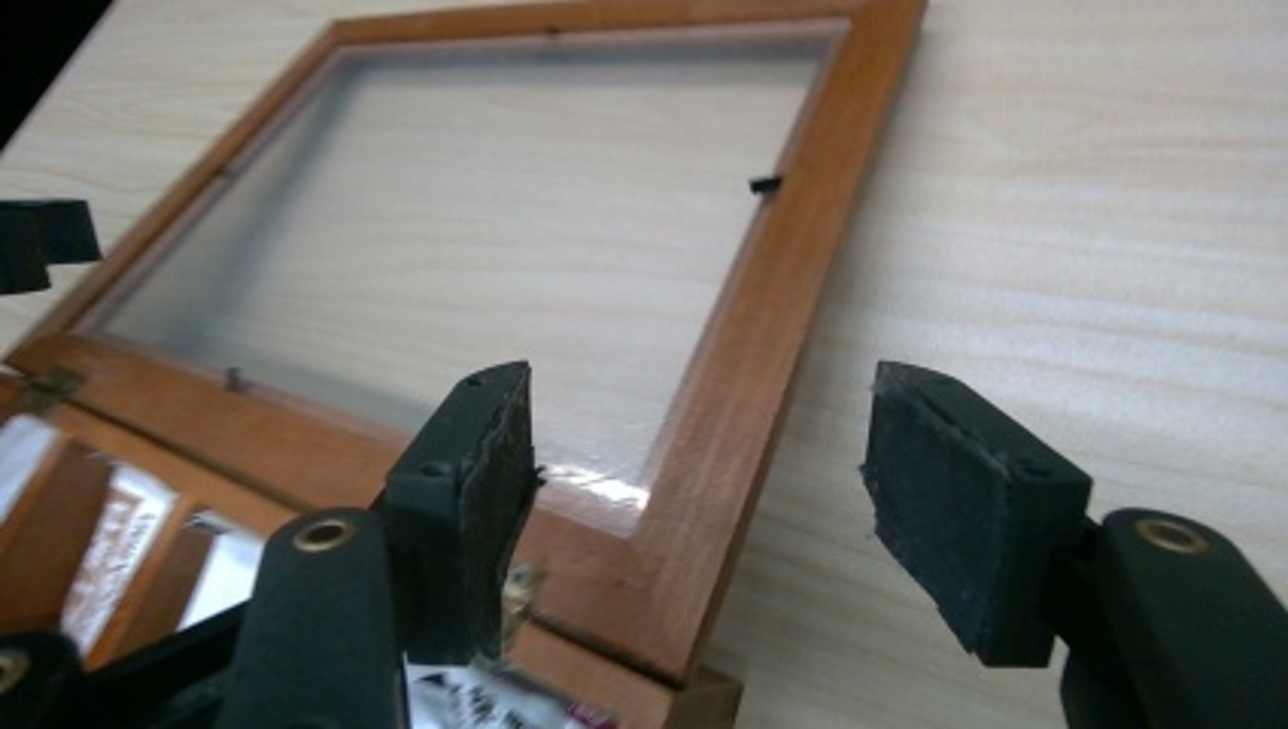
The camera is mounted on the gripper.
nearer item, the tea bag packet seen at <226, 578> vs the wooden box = The tea bag packet
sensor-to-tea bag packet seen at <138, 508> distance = 7.3in
